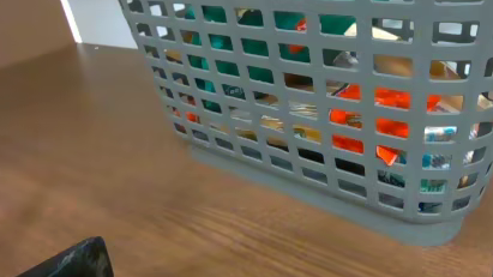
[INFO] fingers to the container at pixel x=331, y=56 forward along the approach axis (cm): 19.0
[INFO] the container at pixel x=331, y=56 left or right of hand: right
